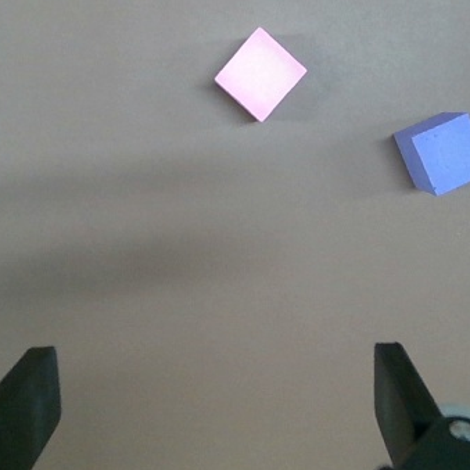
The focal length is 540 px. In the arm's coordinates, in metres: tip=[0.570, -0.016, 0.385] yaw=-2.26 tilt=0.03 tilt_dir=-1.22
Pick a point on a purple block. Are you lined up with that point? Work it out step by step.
Purple block: at (444, 153)
Going straight down, the gripper lands at: (234, 180)
Error right in the image ≈ 0.195 m
Error up in the image ≈ 0.029 m
Image right, in the arm's axes = (cos(yaw), sin(yaw)) = (cos(-2.26), sin(-2.26)) = (-0.636, -0.772)
Image up, in the arm's axes = (-sin(yaw), cos(yaw)) = (0.772, -0.636)
Move = error right × image right + error up × image up = 0.195 × (-0.636, -0.772) + 0.029 × (0.772, -0.636) = (-0.102, -0.169) m
New position = tip + move = (0.570, -0.016) + (-0.102, -0.169) = (0.468, -0.185) m
Distance to move = √((-0.102)² + (-0.169)²) = 0.197 m
Lined up (within 0.02 m)? 0.197 ≥ 0.02, so no
